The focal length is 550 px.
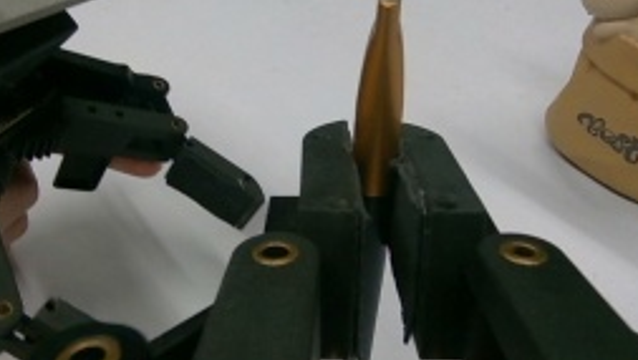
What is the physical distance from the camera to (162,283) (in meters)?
0.249

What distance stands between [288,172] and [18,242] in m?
0.137

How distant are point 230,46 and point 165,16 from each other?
75mm

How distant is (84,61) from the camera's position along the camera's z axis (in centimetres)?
20.9

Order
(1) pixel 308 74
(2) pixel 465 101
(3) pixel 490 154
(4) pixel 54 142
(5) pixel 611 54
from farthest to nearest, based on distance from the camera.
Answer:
(1) pixel 308 74 > (2) pixel 465 101 > (3) pixel 490 154 > (5) pixel 611 54 > (4) pixel 54 142

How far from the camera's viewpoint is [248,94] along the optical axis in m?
0.337

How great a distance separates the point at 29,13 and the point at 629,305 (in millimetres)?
236

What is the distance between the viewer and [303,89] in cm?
33.4

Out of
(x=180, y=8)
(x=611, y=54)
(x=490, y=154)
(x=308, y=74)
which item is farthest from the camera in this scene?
(x=180, y=8)

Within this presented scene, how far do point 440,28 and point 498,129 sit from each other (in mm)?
105

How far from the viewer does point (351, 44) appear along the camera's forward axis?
36.4 centimetres

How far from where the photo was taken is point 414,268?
77mm

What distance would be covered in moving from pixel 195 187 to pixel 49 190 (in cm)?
11.7

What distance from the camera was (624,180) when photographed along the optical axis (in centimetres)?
24.4

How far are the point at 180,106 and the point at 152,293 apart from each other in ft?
0.425

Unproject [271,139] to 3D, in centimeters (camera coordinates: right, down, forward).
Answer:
(-2.7, -2.3, 30.6)

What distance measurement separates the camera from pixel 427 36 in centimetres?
36.1

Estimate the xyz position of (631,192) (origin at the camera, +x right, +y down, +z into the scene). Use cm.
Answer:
(14.1, 0.5, 24.6)

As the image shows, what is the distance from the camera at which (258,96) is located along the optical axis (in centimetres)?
33.3

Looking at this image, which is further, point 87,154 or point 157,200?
point 157,200

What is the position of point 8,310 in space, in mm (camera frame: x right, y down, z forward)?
(-83, 35, 150)

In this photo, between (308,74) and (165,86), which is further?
(308,74)

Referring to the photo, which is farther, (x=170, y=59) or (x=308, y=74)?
(x=170, y=59)
